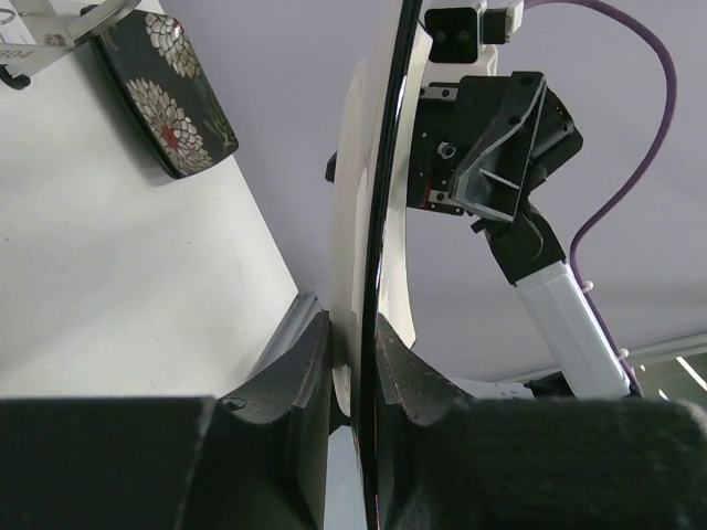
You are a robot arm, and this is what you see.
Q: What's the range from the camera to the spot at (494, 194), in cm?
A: Approximately 28.3 cm.
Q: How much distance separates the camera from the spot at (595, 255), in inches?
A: 29.6 in from the camera.
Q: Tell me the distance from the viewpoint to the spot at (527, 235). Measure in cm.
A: The camera is 39.0 cm from the spot at (527, 235).
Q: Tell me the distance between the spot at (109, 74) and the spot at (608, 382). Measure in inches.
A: It comes to 24.0 in.
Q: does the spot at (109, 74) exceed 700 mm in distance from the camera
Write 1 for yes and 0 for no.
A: 0
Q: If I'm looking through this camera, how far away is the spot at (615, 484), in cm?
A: About 3.0 cm from the camera.
